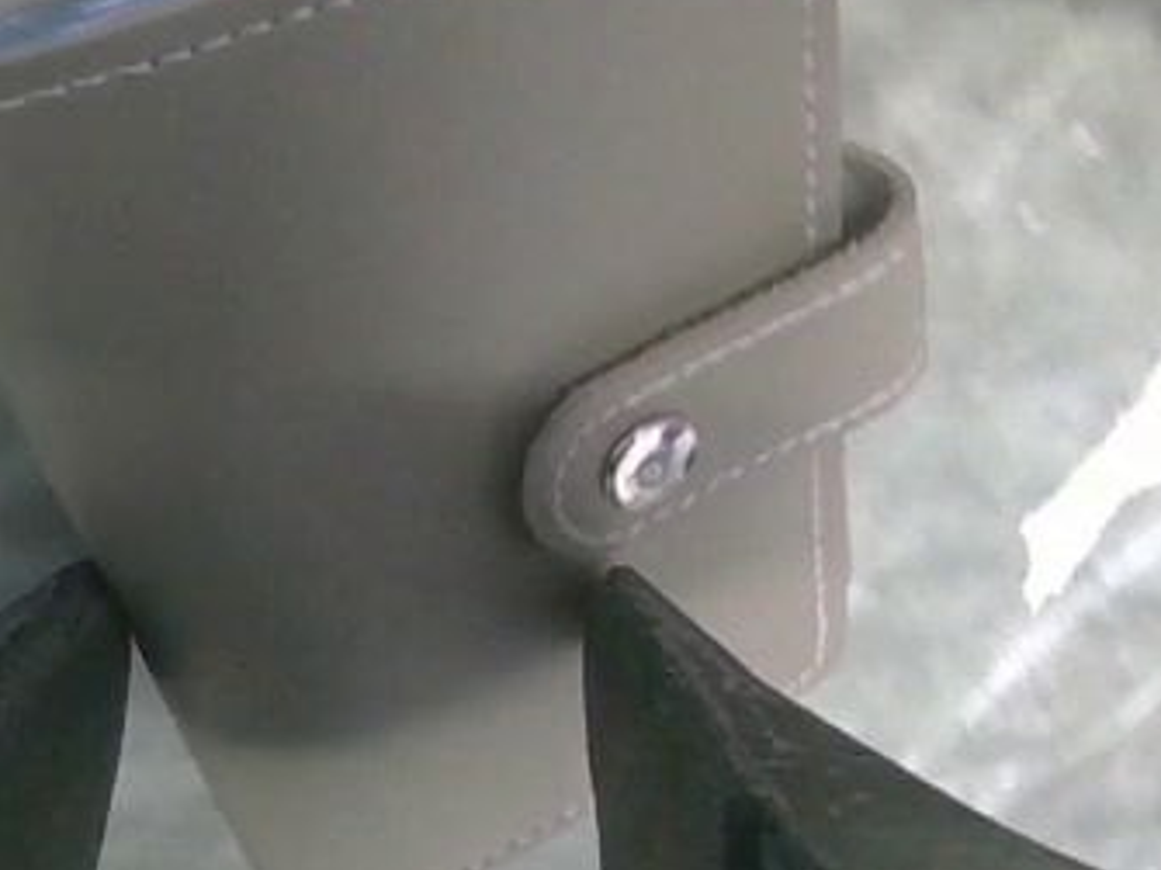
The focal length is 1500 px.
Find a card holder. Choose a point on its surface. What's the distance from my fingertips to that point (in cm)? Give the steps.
Where the fingertips would meet: at (346, 581), depth ≈ 14.9 cm
Card holder: at (428, 254), depth ≈ 11.8 cm
Forward = object depth - fingertip depth = 11.8 - 14.9 = -3.1 cm
Right of the fingertips ≈ 0.8 cm
Down from the fingertips ≈ -2.9 cm
Straight-line distance = √(forward² + right² + down²) = √((-3.1)² + 0.8² + (-2.9)²) = 4.3 cm
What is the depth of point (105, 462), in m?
0.124
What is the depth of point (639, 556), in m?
0.146
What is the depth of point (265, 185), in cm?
11.1
